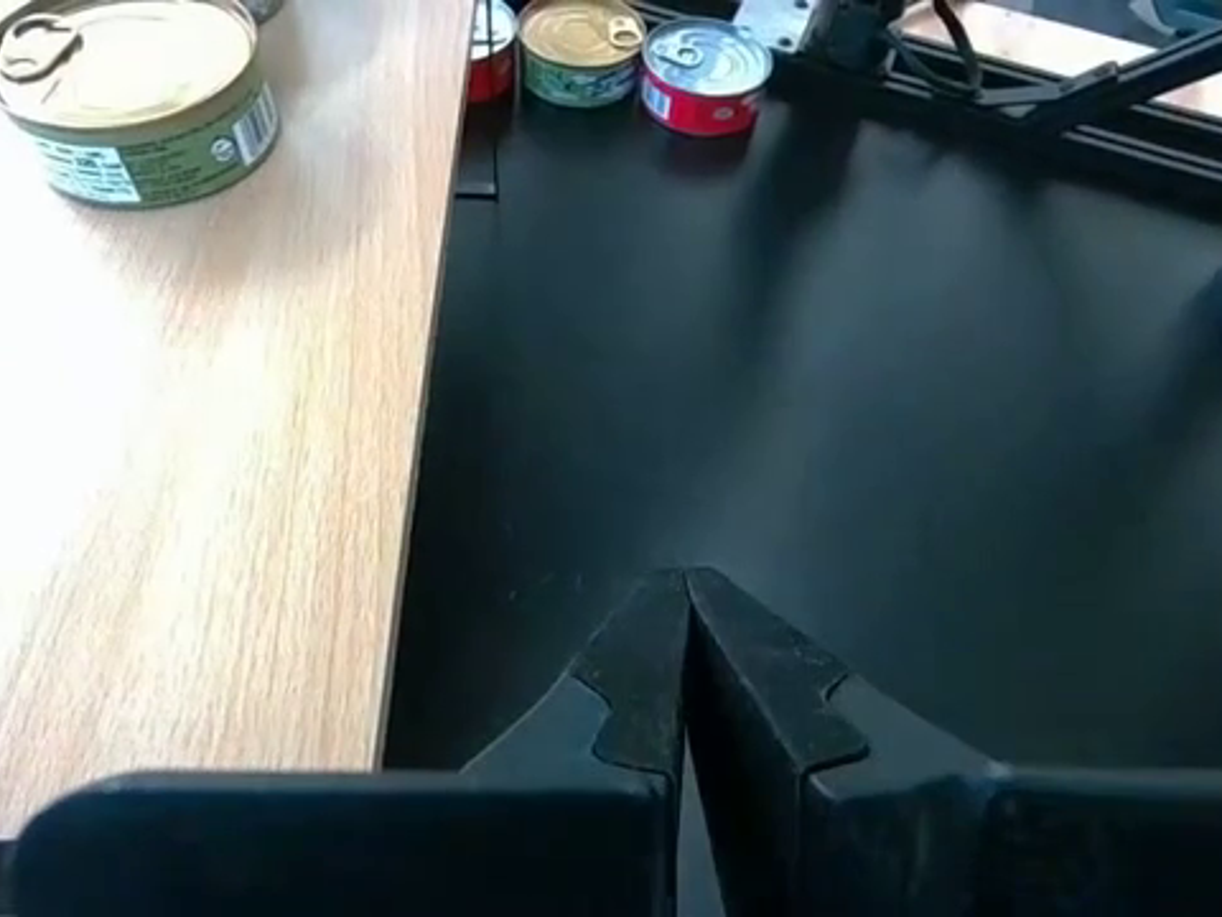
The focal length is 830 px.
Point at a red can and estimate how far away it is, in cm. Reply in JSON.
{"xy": [492, 67], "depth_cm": 54.0}
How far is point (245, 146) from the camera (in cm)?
28.5
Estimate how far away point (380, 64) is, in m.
0.331
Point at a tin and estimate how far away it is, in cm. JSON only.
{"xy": [706, 64], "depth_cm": 54.9}
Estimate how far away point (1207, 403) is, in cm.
46.5
